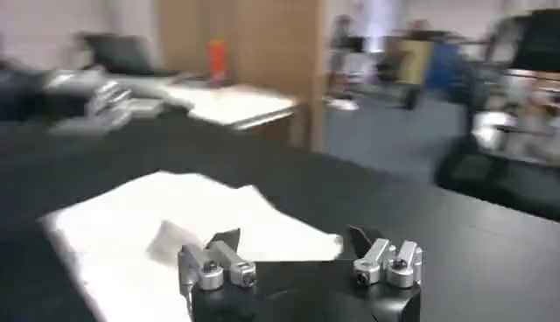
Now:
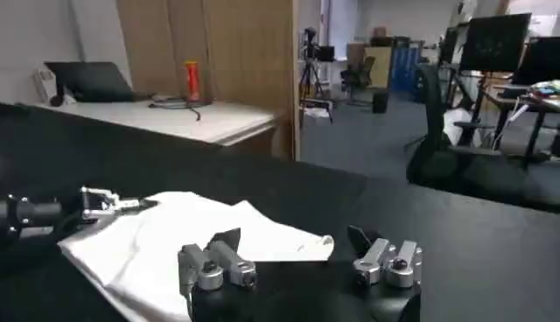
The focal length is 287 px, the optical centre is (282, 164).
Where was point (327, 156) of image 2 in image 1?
[350, 149]
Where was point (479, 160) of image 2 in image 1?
[516, 167]
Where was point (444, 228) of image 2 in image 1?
[468, 240]
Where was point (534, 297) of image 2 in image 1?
out of view
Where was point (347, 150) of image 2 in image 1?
[372, 145]
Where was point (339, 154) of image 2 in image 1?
[363, 149]
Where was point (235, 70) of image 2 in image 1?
[262, 53]
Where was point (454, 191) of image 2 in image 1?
[483, 198]
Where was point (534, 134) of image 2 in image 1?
out of view
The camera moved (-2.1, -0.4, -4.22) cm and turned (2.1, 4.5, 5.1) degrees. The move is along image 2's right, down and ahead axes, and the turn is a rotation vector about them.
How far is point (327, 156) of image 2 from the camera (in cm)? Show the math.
Match in image 1: (350, 149)
Lens distortion: small
Without the rotation = (350, 149) rotated by (-2.1, -4.5, -5.1) degrees = (325, 155)
Parallax in x = 325 - 327 = -2 px, too small to triangulate
Depth by eye: about 313.5 cm
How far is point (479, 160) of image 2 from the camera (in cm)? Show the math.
Match in image 1: (516, 167)
Lens distortion: small
Without the rotation = (516, 167) rotated by (-2.1, -4.5, -5.1) degrees = (480, 158)
Parallax in y = 158 - 160 = -2 px, too small to triangulate
Depth by eye: about 139.8 cm
